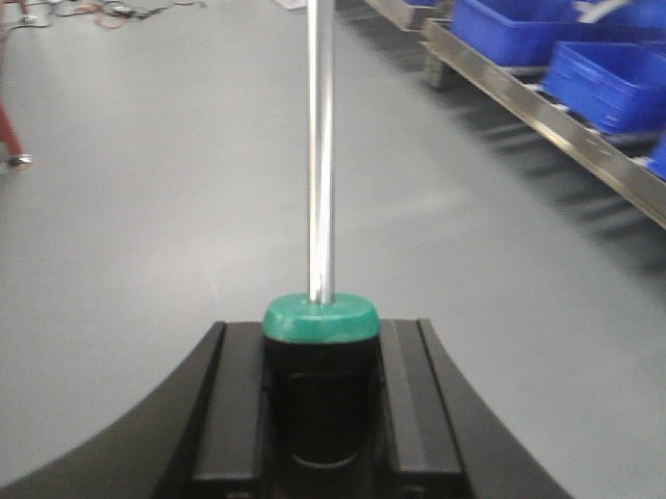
**depth of point (162,256)
(Unit: feet) A rough figure will do. Reply in plain English.**
The depth is 5 ft.

**Please give distance of point (572,463) from the grey floor located at (136,208). (Unit: feet) A rough figure will do. Reply in plain English.**
Roughly 5 ft.

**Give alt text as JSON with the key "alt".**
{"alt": "A black gripper with a shiny rod and green collar above a grey floor, with blue bins in the background"}

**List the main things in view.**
Black gripper, metal rod with a green base, grey floor, blue bins, metal rack or conveyor frame, cables

**What depth would a depth sensor at the camera report for the grey floor located at (136,208) in feet? A rough figure will do. Reply in plain English.**
It's roughly 6 ft from the lens.

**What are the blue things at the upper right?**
Plastic bins

